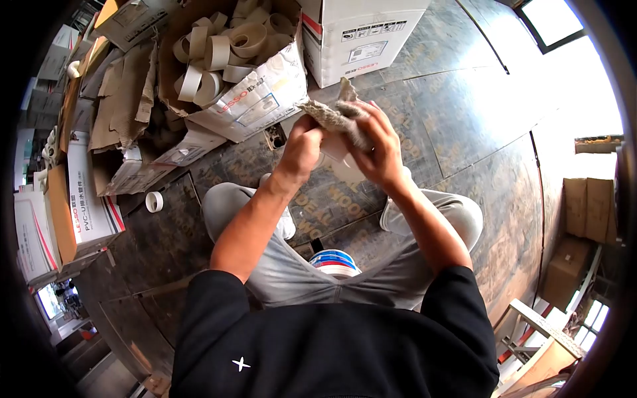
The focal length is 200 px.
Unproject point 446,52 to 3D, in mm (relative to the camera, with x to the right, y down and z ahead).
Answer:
(696, -782, 739)

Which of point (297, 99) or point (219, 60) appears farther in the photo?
point (297, 99)

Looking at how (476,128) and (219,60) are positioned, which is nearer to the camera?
(219,60)

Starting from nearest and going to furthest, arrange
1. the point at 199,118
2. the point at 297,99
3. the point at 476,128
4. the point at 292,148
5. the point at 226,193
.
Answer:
1. the point at 292,148
2. the point at 226,193
3. the point at 199,118
4. the point at 297,99
5. the point at 476,128

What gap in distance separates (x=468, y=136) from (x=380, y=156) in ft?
2.743

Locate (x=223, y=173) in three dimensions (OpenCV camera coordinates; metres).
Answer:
(-0.417, -0.095, 0.819)

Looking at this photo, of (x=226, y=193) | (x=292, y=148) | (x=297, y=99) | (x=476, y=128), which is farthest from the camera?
(x=476, y=128)

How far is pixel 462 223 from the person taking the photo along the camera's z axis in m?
0.333

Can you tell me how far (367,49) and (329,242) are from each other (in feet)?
2.527

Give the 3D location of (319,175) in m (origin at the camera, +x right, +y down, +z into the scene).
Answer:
(0.002, -0.080, 0.828)

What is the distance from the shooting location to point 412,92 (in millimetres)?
768

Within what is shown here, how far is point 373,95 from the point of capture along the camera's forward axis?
0.779 m

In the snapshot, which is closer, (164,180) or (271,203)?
(271,203)

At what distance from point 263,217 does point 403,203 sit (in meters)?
0.234

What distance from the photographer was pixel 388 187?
323 millimetres

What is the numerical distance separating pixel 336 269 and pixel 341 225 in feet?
0.851

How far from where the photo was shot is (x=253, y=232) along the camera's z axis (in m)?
0.311

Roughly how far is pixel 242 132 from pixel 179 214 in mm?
541

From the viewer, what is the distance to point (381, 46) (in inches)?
21.72

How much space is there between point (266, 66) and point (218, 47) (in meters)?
0.142

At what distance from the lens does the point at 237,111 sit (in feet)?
1.714

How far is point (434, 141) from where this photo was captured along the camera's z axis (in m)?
0.791

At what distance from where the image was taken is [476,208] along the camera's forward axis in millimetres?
347
